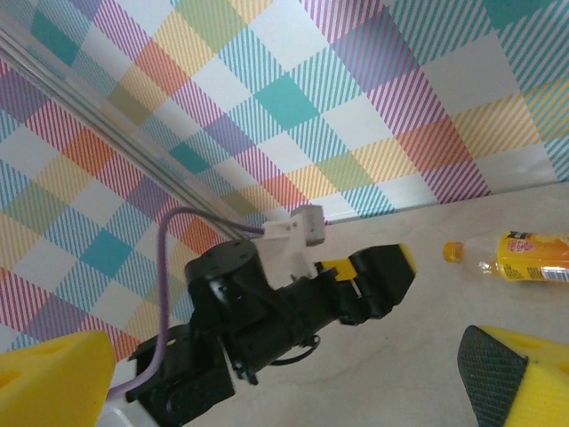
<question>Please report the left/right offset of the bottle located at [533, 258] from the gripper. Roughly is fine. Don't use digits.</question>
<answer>Right by two hundred ninety millimetres</answer>
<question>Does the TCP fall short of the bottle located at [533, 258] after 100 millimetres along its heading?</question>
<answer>Yes</answer>
